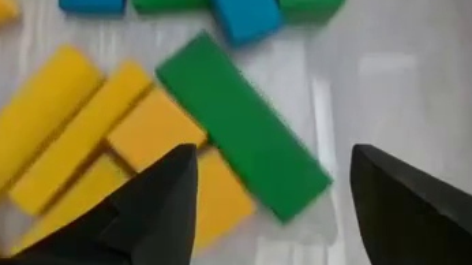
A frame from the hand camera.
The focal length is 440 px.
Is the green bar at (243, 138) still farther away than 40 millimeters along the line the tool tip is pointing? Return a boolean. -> True
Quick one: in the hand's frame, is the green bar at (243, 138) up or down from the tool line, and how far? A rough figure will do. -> The up/down move of the end effector in its own frame that lines it up with the green bar at (243, 138) is 33 millimeters down.
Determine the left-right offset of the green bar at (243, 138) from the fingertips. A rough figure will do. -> Laterally, the green bar at (243, 138) lies away from the gripper tips by 4 millimeters to the left.
